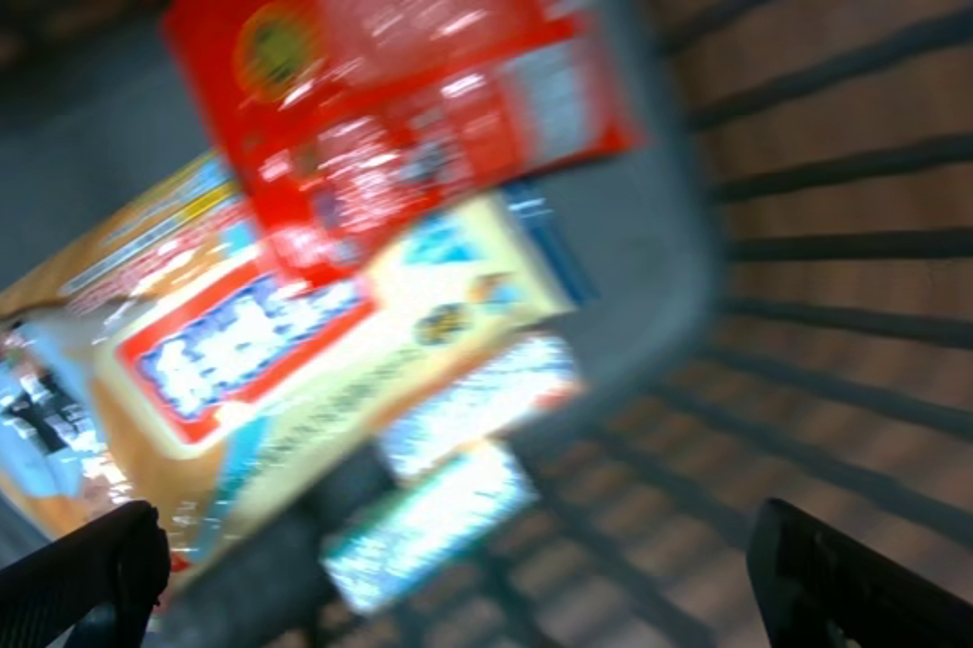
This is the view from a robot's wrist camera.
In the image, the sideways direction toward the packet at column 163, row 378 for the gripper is left.
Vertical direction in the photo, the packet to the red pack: up.
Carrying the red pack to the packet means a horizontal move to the left in the frame.
